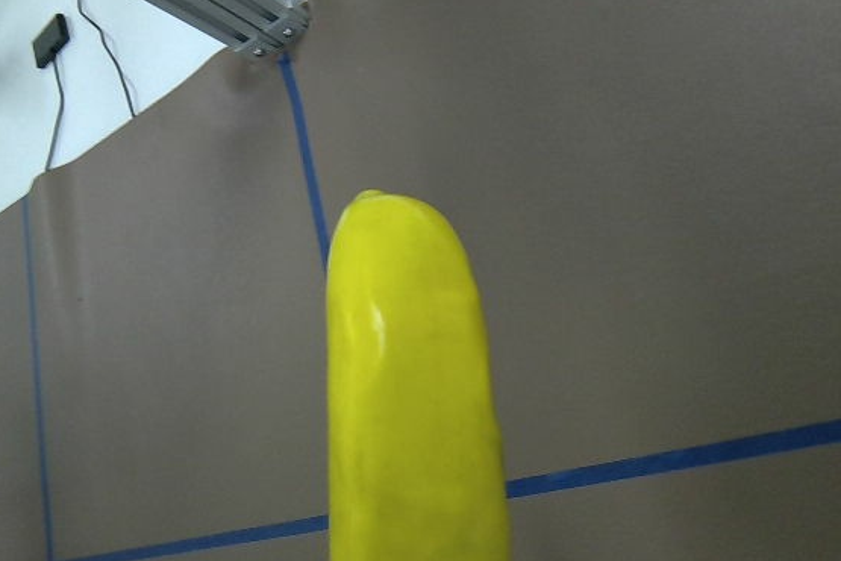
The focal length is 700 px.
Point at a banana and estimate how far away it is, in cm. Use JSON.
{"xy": [418, 508], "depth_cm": 10.6}
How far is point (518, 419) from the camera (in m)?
0.420
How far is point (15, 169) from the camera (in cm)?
102.4
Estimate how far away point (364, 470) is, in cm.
10.9
